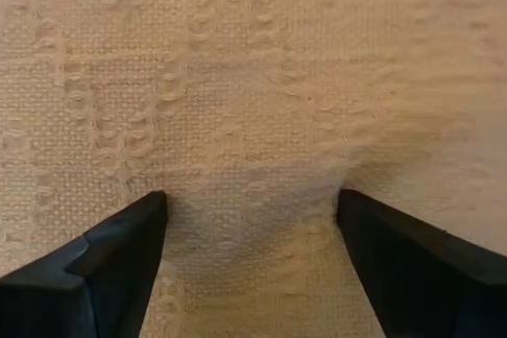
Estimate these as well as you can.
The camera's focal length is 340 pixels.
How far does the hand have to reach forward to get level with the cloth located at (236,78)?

0.6 centimeters

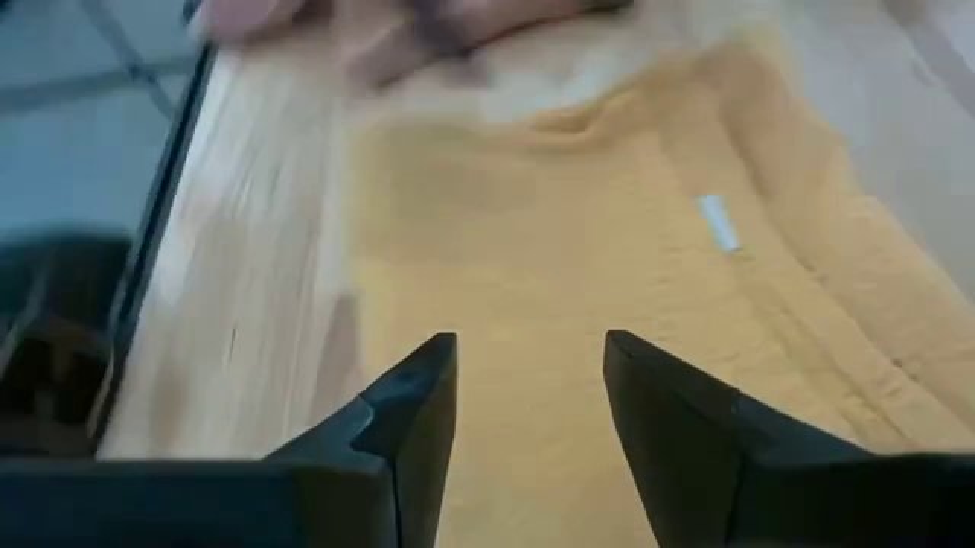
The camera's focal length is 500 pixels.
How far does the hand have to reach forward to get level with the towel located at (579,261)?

11.3 centimeters

